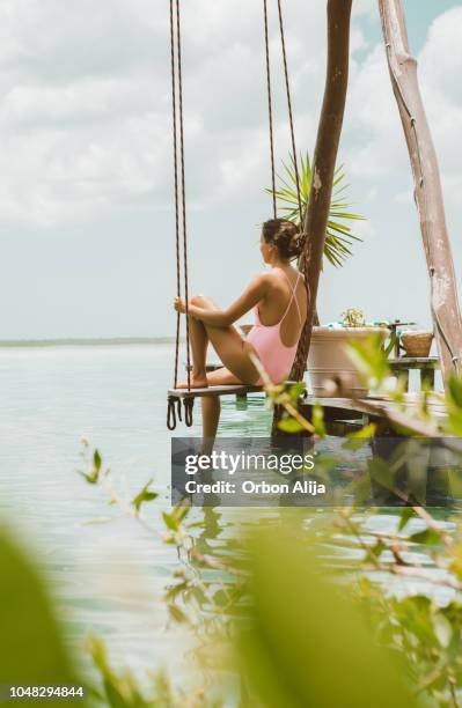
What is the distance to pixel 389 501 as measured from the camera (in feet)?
19.2

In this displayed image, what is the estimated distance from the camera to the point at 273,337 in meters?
5.60

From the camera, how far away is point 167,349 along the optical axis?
73.2 metres

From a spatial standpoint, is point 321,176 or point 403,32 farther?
point 321,176

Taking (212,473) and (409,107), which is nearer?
(409,107)

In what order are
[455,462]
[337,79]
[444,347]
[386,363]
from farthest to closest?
[337,79]
[455,462]
[444,347]
[386,363]

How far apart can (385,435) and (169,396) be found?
1.44 metres

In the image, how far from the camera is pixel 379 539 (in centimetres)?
76

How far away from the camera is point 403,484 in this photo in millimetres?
6035

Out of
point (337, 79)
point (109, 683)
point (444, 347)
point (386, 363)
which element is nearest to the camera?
point (109, 683)

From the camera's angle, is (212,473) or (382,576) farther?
(212,473)

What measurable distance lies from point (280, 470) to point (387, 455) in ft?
3.44

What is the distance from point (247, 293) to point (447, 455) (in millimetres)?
1585

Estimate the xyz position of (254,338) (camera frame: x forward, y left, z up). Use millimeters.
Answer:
(5668, -136, 92)

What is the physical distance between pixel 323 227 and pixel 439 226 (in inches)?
75.1

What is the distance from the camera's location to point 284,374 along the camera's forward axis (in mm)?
5613

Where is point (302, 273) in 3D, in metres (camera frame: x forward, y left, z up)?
(6.09, -0.45, 0.51)

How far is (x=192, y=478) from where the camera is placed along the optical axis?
578 centimetres

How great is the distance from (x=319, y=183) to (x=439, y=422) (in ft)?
20.3

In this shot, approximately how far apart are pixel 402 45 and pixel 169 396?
2.22 metres

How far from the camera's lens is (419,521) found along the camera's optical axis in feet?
16.1

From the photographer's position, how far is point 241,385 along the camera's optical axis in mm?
5008

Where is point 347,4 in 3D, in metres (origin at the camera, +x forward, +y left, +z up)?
(6.27, -0.76, 2.28)
